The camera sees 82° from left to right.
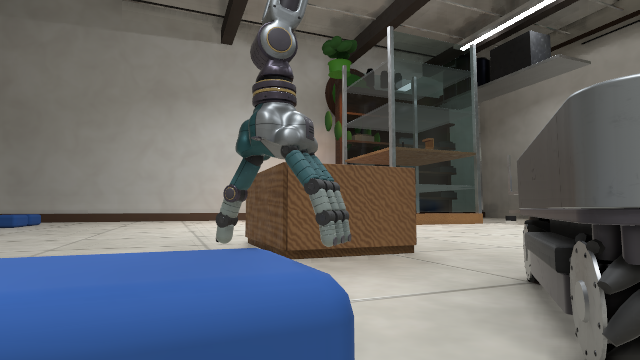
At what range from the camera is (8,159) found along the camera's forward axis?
4.850m

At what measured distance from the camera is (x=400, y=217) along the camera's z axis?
4.440 feet

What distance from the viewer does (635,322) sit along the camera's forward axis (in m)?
0.305

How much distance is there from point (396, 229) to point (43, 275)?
3.965 feet

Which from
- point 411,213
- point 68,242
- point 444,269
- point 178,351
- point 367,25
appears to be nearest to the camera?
point 178,351

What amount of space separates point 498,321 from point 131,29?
20.910 feet

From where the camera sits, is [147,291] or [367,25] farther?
[367,25]

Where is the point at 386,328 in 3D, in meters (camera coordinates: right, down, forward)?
(0.090, 0.202, 0.500)

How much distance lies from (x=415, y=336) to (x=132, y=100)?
5937 mm

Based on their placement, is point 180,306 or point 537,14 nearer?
point 180,306

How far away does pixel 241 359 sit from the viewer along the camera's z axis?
0.198m

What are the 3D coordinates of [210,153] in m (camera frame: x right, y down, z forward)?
(-1.733, -0.419, 5.818)

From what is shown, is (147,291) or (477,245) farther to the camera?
(477,245)

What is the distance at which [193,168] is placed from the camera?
18.718 feet

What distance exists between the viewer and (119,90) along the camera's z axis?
17.730 feet

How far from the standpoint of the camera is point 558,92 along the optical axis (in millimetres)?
6365

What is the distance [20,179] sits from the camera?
488.1cm

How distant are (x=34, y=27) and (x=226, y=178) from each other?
3.308 metres

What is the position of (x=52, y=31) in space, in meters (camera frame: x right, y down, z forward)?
(-3.744, -2.079, 5.147)

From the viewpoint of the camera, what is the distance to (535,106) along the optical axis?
6764 mm

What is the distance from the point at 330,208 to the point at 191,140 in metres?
5.544

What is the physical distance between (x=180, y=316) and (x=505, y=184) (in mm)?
8066

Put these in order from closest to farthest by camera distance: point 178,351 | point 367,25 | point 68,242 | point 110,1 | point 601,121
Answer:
1. point 178,351
2. point 601,121
3. point 68,242
4. point 110,1
5. point 367,25
